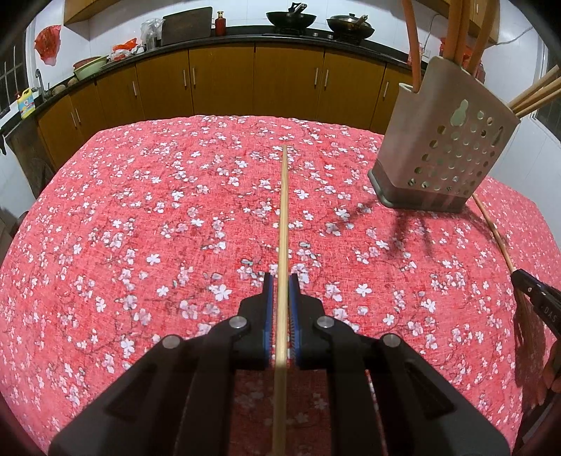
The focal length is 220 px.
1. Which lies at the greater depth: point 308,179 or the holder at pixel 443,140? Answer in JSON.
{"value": "point 308,179"}
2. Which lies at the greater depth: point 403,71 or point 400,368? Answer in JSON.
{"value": "point 403,71"}
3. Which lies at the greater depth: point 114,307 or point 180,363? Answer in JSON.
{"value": "point 114,307"}
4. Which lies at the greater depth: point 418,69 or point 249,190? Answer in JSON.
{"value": "point 249,190"}
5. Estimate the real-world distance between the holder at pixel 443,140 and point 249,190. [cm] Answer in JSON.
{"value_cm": 17.1}
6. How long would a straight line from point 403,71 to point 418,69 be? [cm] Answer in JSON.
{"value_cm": 132.4}
